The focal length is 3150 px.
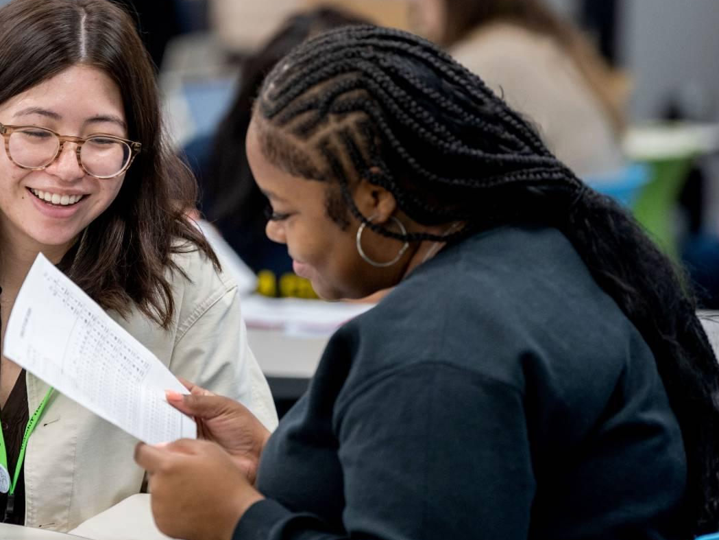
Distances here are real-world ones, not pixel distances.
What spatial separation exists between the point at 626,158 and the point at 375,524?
636 centimetres

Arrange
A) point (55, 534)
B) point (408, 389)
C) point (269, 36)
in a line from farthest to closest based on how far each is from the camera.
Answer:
point (269, 36) → point (55, 534) → point (408, 389)

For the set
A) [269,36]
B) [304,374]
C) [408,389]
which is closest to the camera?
[408,389]

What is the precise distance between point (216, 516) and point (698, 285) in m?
0.84

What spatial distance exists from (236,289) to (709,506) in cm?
115

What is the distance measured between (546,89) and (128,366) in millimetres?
4577

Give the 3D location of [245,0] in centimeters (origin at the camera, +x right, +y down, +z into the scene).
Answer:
(-59, -140, 1631)

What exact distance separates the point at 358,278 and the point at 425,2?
5.21 metres

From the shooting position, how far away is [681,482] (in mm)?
2661

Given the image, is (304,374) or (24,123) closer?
(24,123)

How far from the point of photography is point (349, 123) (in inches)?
104

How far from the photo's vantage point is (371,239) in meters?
2.70

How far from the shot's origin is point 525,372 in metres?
2.43

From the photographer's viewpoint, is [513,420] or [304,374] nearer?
[513,420]

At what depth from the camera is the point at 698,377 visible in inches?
108

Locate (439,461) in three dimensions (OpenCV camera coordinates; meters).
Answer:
(0.06, 0.14, 2.36)

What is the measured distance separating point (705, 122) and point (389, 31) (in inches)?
407

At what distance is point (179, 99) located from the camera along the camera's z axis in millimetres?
9370

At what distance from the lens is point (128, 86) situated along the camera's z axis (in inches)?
139

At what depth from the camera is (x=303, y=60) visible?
273 centimetres

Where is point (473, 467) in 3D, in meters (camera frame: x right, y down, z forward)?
(0.09, 0.15, 2.37)

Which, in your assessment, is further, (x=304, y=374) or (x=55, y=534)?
(x=304, y=374)

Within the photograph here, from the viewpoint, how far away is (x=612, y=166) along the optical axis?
7759 millimetres
